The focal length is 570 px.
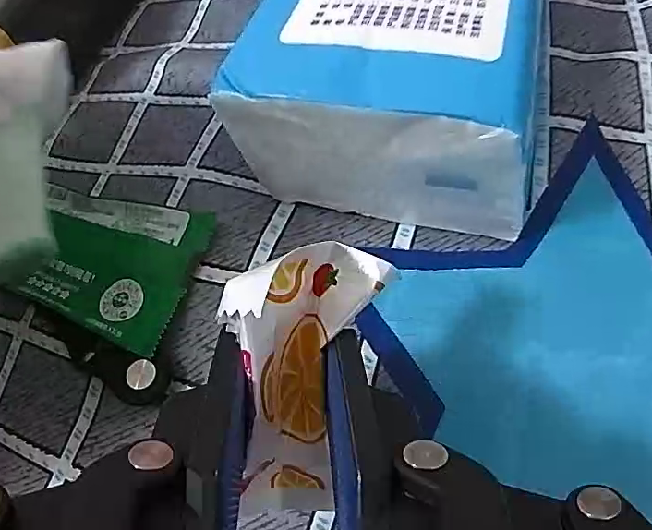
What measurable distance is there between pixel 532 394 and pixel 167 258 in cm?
12.5

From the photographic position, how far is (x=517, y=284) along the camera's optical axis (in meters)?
0.162

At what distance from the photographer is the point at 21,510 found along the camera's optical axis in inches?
2.62

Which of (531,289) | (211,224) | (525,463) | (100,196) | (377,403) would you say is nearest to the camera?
(377,403)

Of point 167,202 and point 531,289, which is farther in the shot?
point 167,202

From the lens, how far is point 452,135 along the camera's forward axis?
137 millimetres

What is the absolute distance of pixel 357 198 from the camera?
0.586 ft

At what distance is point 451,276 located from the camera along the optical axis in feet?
0.554

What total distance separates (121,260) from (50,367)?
4.7 centimetres

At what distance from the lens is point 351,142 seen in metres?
0.152

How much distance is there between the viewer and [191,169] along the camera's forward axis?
8.37 inches

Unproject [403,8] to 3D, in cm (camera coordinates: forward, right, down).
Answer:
(14.9, 2.3, -7.2)

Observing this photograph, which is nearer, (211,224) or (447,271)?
(447,271)

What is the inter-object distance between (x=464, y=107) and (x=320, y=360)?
7.0cm

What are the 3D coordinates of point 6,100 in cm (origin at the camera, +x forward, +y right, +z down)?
(17.5, -11.4, -5.7)

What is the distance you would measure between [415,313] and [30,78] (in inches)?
6.12

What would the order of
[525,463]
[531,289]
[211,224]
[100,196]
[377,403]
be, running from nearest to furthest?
[377,403] → [525,463] → [531,289] → [211,224] → [100,196]

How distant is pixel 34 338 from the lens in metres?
0.191

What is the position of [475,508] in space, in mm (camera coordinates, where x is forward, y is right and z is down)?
(68, 20, 32)

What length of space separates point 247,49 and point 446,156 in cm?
6.7

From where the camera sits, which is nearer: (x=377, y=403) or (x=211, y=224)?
(x=377, y=403)

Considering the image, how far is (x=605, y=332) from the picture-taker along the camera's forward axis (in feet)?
0.487
